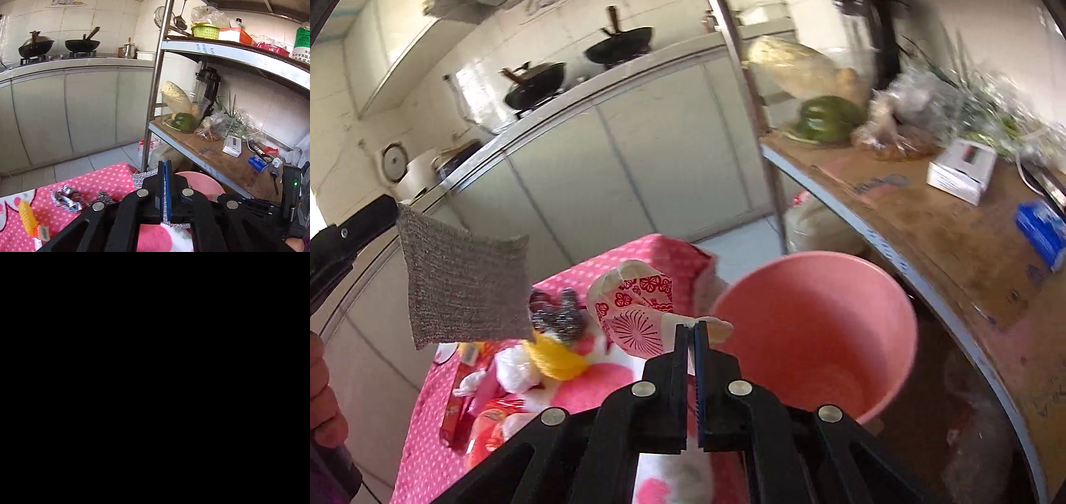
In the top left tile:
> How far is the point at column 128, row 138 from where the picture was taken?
approx. 1.295 metres
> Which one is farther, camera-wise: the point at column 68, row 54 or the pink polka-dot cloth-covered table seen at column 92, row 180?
the point at column 68, row 54
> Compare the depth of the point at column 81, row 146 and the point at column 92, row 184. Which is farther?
the point at column 81, row 146
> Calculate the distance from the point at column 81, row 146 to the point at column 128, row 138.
approx. 0.448 metres
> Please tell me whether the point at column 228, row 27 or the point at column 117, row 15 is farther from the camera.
the point at column 117, row 15
